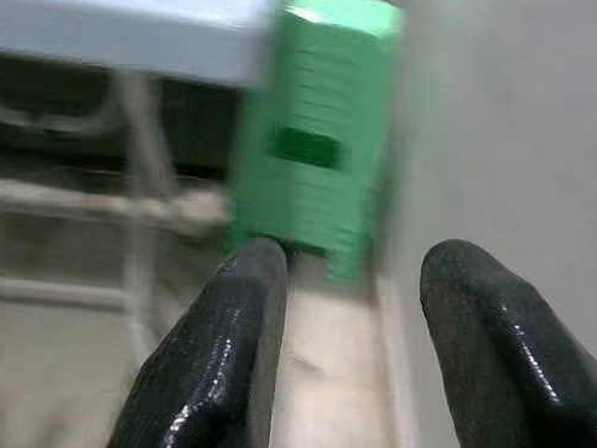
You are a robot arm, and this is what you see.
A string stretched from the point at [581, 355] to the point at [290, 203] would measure 1.018 m.
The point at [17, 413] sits 0.861 m from the camera.
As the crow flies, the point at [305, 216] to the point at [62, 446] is 0.636 m.
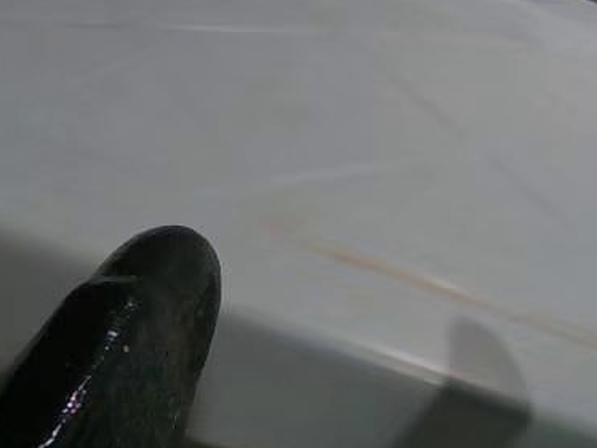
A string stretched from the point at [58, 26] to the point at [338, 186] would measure 0.123 m.
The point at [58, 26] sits 0.238 m from the camera.
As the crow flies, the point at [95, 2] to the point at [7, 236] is 0.158 m.
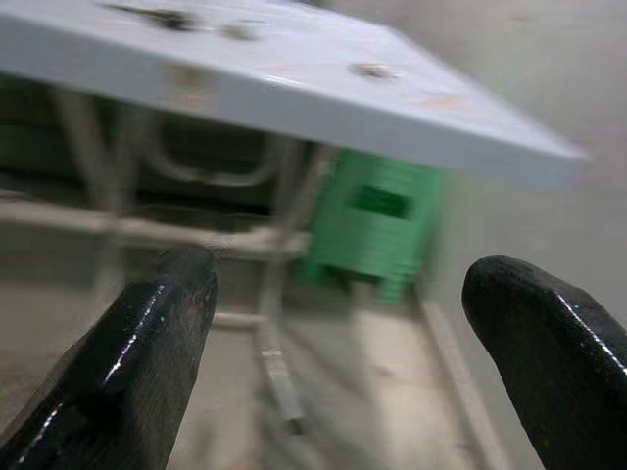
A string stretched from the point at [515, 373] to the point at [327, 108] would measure 0.268 m.
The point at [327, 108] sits 0.313 m from the camera.
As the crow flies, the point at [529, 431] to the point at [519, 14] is 1.038 m.
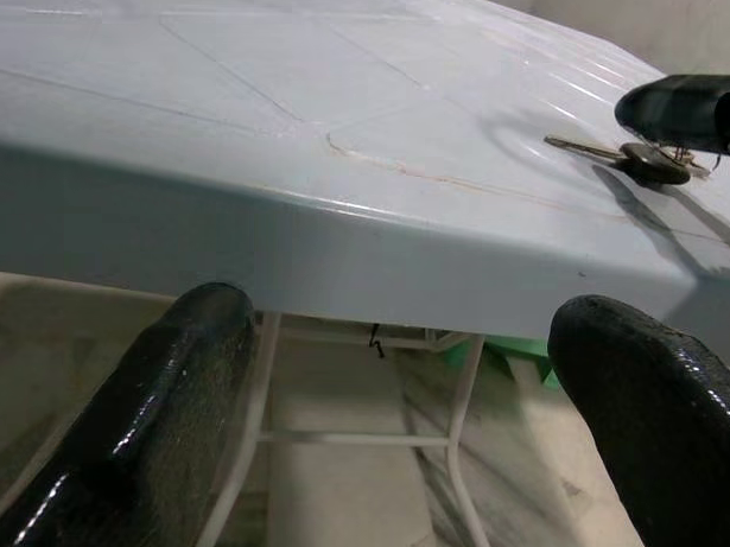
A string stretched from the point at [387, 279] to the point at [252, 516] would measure 0.759 m.
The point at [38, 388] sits 0.814 m from the camera.
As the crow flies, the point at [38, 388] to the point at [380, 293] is 0.896 m.
